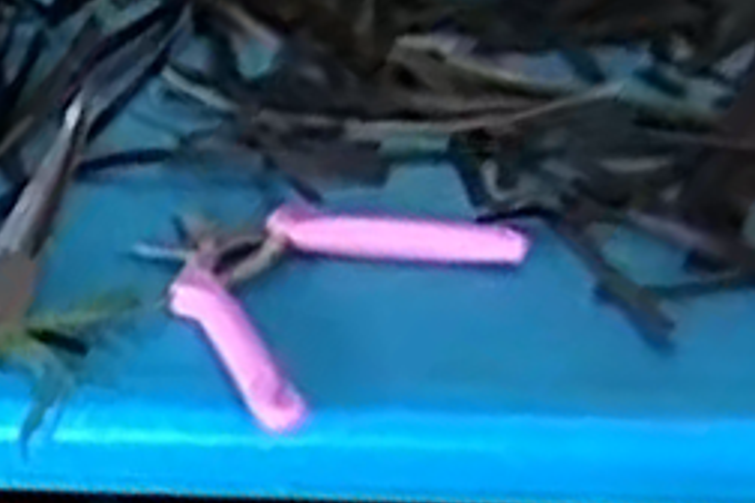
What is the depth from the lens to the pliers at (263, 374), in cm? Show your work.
Edge pixels: (254, 422), (517, 228)
Actual size parallel to the image plane ≈ 12.4 cm
Apparent size = √((517 − 254)² + (422 − 228)²) = 327 px
Focal length ≈ 2040 px
Depth = focal length × actual size / apparent size = 2040 × 12.4 / 327 = 77.4 cm
